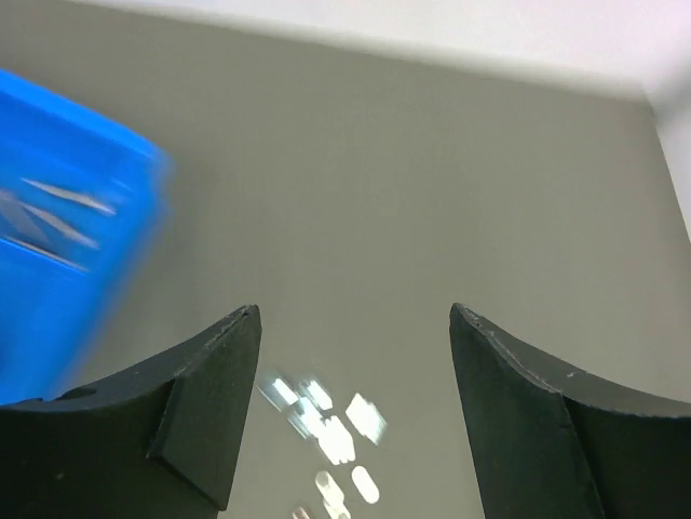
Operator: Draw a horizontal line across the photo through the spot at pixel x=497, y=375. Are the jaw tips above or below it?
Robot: above
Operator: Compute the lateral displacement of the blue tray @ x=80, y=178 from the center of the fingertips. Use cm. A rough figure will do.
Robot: 22 cm left
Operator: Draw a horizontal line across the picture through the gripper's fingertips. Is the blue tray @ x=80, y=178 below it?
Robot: no
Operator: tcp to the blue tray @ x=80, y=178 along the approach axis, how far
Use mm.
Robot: 177 mm
